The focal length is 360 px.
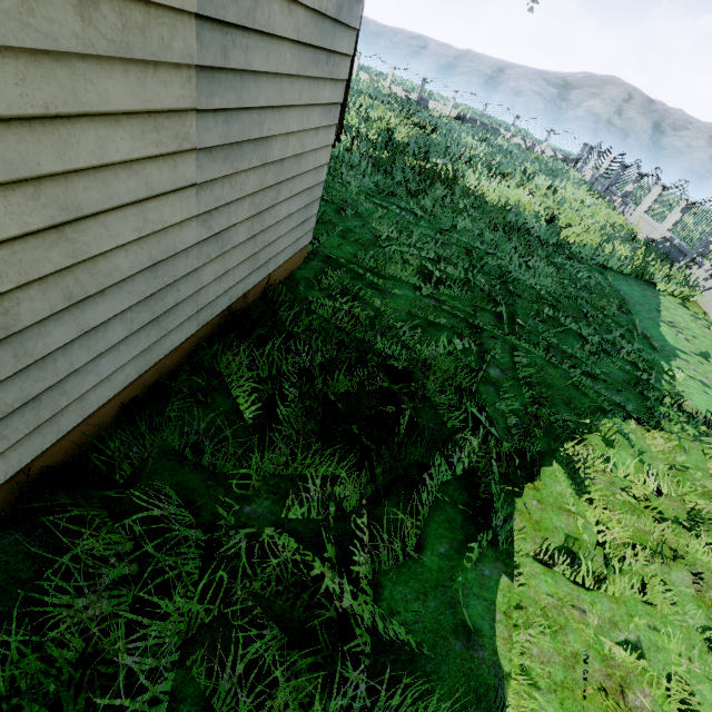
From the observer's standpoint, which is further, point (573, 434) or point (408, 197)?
point (408, 197)

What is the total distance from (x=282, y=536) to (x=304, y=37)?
14.5 ft

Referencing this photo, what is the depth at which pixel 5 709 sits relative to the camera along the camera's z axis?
70.4 inches

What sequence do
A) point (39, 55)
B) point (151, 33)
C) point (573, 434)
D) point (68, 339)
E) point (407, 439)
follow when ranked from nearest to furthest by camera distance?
point (39, 55)
point (151, 33)
point (68, 339)
point (407, 439)
point (573, 434)

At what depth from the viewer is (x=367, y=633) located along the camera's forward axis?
257 centimetres

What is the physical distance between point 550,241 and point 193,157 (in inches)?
469

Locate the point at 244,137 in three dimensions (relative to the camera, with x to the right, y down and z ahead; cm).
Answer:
(-97, -190, 309)

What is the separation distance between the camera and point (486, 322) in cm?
656

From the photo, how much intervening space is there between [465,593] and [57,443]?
3395 mm

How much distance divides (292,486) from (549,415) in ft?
12.5

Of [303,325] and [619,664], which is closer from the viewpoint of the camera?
[619,664]

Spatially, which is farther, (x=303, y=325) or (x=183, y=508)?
(x=303, y=325)

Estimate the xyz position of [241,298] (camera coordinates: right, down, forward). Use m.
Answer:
(-1.44, -0.72, 4.50)

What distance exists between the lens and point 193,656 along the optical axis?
2.15m

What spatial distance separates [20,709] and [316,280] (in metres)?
5.19

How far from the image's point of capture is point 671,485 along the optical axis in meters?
4.72

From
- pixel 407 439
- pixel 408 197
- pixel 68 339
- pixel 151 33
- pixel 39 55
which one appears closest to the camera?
pixel 39 55

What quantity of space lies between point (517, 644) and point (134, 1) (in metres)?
4.77

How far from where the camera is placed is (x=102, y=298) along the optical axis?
94.7 inches

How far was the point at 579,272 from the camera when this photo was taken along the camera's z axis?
1048 centimetres

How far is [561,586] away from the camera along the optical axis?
10.7 ft

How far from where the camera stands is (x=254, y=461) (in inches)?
120

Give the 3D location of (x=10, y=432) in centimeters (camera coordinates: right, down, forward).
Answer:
(-211, 46, 217)
